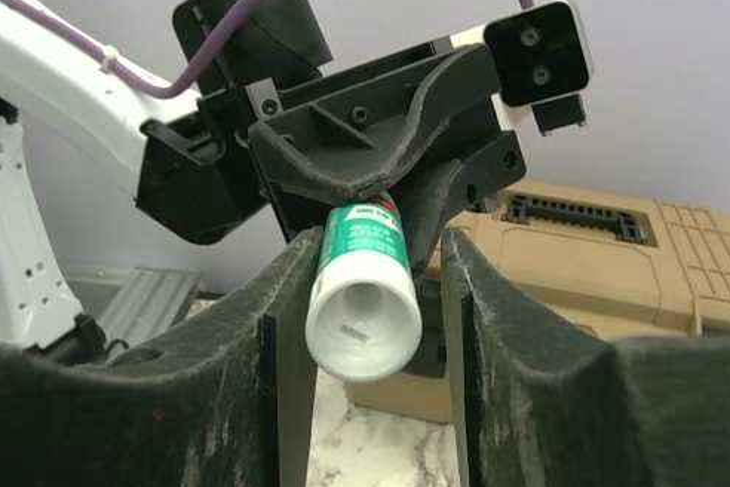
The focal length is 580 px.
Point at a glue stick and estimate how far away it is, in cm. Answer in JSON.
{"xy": [364, 319], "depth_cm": 10.3}
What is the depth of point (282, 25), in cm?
27.8
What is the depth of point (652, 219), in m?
0.64
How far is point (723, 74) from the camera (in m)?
0.71
